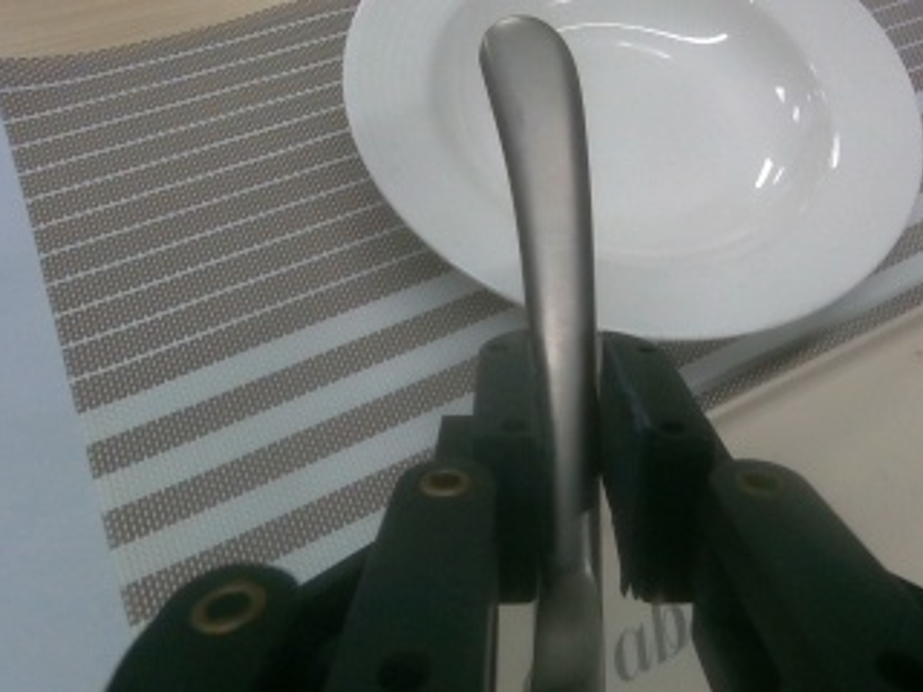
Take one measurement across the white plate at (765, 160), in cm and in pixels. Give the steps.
Physical span: about 19.2 cm
Edges: (367, 170), (921, 170)
Span in the image = 921 - 367 = 554 px
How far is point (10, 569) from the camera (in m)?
0.177
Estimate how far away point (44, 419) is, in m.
0.194
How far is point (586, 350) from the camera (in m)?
0.096
